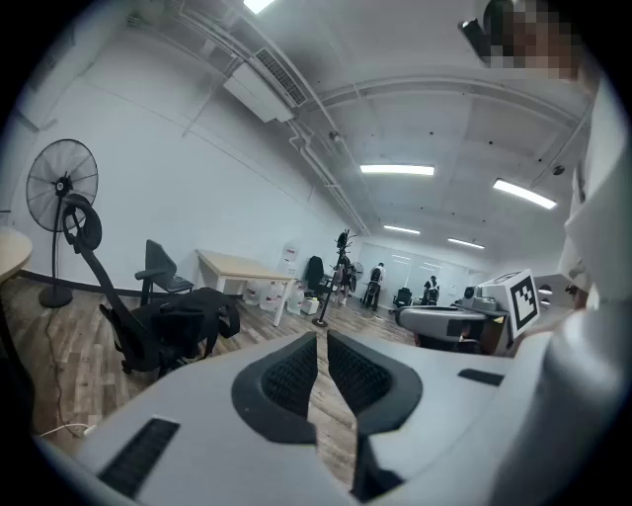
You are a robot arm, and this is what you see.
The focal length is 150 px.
Operator: At what distance from the camera does the point at (342, 127) appear in m? A rough figure will do. Digits only.
Robot: 2.4
Operator: At what distance from the camera does the point at (312, 197) appear in m? A rough figure will do. Digits only.
Robot: 3.5
Operator: At what distance from the camera does the point at (399, 164) appear in m? A rough figure will do. Digits only.
Robot: 2.0
Operator: At what distance from the camera does the point at (236, 349) appear in m? A rough figure will do. Digits only.
Robot: 1.2
